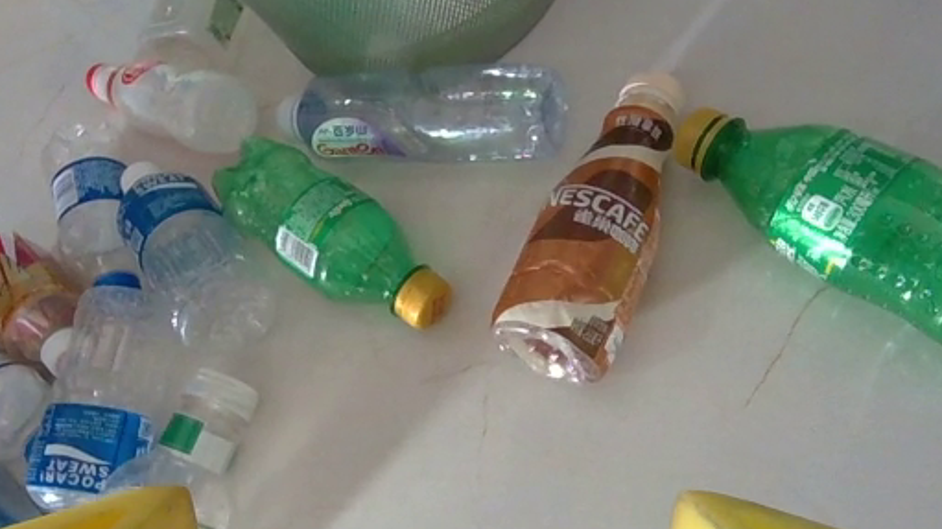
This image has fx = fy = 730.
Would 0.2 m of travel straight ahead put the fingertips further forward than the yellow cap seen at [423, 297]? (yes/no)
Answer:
No
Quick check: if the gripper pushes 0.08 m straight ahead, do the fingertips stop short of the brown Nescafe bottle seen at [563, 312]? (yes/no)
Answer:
Yes
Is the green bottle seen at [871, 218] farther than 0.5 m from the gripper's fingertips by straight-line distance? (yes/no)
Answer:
No
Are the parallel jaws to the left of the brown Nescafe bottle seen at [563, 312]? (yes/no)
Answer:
Yes
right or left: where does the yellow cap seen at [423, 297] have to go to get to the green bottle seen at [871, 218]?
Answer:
Right
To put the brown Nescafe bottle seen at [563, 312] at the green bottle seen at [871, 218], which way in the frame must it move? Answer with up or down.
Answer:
Up
